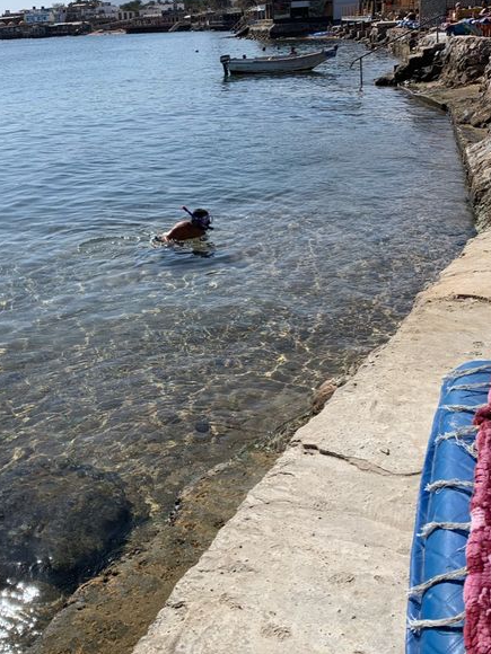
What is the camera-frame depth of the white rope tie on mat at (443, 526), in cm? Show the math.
Opposite edges: (419, 530), (470, 526)
Physical size parallel to the image plane ≈ 24.0 cm
Size in the image = sqrt((470 - 419)^2 + (530 - 526)^2) = 51 px
Focal length ≈ 670 px
Depth = focal length * physical size / size in the image = 670 * 24.0 / 51 = 315.3 cm
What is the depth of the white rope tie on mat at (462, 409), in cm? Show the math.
Opposite edges: (439, 407), (480, 408)
Physical size parallel to the image plane ≈ 23.6 cm
Size in the image = sqrt((480 - 439)^2 + (408 - 407)^2) = 41 px
Depth = focal length * physical size / size in the image = 670 * 23.6 / 41 = 385.7 cm
